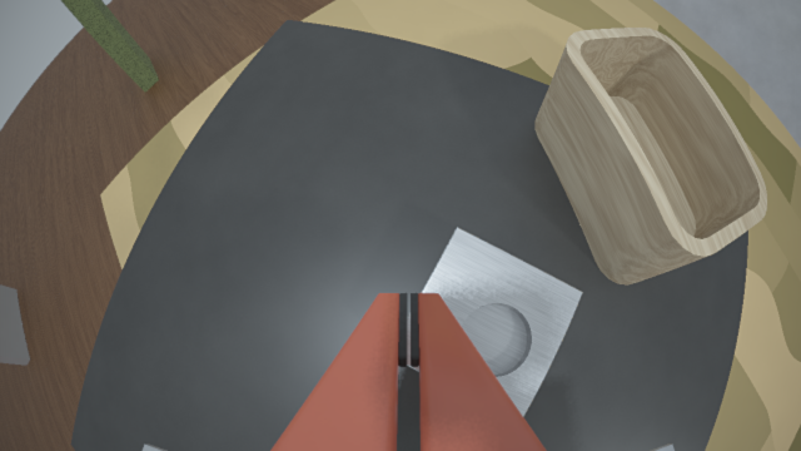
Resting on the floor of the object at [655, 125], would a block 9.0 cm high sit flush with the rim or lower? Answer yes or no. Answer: No
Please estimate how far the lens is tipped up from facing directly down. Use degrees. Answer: 19
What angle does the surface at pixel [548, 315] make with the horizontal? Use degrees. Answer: 0
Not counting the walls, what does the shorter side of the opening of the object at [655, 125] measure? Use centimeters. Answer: 7.3
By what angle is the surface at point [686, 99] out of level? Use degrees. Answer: 90
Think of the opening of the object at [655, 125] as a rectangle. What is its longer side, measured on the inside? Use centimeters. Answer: 10.4
